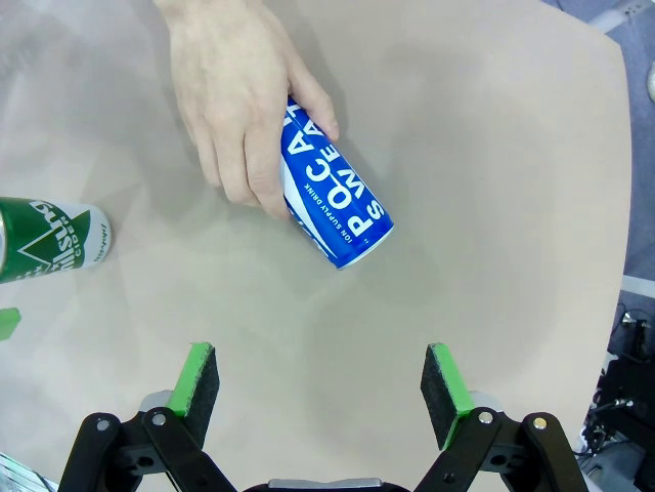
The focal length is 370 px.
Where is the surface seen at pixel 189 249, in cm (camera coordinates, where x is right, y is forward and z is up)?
(-11.0, 27.6, 0.3)

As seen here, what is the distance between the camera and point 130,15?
0.843ft

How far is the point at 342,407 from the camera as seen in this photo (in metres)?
0.290

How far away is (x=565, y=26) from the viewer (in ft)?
0.891

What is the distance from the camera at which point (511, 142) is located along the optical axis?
279mm

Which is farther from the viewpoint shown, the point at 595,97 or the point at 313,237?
the point at 595,97

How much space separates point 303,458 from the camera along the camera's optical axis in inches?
11.55

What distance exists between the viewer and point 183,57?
19.0cm

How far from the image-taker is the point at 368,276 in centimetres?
28.3

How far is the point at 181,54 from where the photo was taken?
189 mm

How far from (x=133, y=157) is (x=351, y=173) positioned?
18.2 cm

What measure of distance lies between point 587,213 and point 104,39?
482 millimetres

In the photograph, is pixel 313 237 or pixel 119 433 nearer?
pixel 119 433

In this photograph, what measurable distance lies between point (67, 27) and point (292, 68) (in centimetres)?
27.4

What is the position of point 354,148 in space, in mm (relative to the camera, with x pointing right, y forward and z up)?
(19, 275, 81)

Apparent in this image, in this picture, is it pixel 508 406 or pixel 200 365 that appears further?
pixel 508 406

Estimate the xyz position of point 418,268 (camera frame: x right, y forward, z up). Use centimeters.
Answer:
(6.9, 28.4, -1.1)

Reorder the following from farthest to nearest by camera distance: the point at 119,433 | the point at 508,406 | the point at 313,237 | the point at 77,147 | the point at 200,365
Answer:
the point at 508,406
the point at 77,147
the point at 313,237
the point at 200,365
the point at 119,433

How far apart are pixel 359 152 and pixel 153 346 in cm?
23.3

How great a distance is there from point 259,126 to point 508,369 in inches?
11.12

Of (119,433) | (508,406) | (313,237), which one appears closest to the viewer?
(119,433)

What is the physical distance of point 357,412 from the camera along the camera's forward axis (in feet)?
0.956

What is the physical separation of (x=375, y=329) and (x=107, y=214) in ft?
0.793
